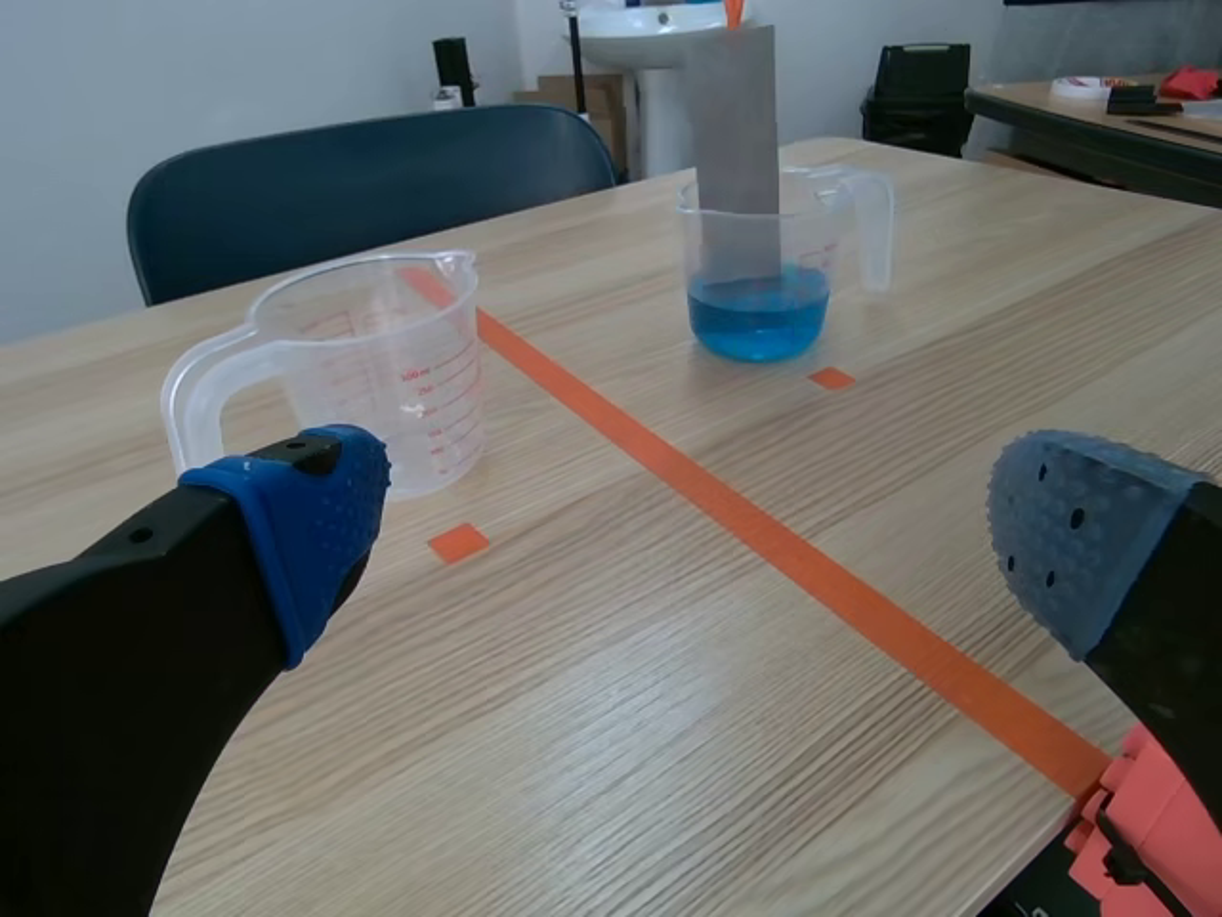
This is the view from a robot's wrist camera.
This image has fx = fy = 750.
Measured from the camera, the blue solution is 40 centimetres away.
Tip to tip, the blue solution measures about 7 centimetres.
